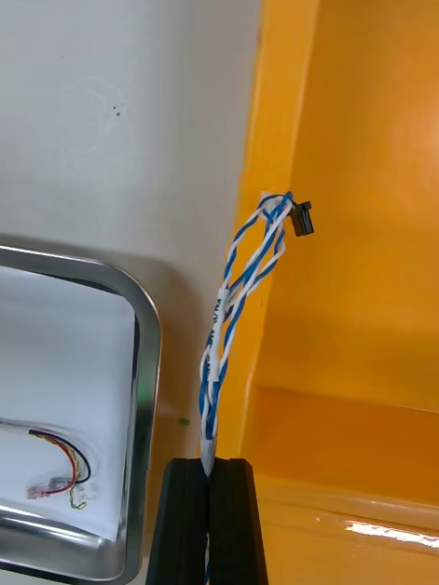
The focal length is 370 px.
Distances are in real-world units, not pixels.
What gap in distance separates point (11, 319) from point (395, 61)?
0.251 m

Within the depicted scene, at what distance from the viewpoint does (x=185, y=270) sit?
21.0 centimetres

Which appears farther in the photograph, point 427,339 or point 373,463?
point 427,339

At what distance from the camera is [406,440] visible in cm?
20.3

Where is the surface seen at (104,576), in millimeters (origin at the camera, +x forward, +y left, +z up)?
(267, 85, -209)

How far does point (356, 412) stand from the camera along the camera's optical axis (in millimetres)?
220

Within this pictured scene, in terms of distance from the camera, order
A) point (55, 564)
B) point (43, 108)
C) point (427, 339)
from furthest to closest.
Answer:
point (55, 564), point (427, 339), point (43, 108)

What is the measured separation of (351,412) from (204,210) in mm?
145

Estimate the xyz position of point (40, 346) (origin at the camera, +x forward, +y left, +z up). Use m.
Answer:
(0.233, 0.115, -0.035)

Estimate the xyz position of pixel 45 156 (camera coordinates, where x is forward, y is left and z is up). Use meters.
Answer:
(0.194, 0.094, 0.073)

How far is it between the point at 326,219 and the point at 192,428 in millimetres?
161

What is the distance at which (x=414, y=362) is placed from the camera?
0.215 metres

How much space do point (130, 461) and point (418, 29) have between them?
275 mm

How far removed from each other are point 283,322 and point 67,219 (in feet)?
0.448

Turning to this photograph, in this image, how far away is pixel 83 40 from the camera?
0.173m

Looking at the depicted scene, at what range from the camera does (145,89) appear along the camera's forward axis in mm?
179

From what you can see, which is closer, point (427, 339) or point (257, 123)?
point (257, 123)

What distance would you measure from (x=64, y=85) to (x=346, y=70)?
0.136m

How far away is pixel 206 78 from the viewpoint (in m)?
0.175

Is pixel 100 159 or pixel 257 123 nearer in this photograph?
pixel 257 123

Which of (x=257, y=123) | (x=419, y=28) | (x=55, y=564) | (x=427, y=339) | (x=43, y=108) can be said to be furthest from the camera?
(x=55, y=564)

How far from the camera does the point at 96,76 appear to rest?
0.178 meters

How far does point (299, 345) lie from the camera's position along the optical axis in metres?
0.218
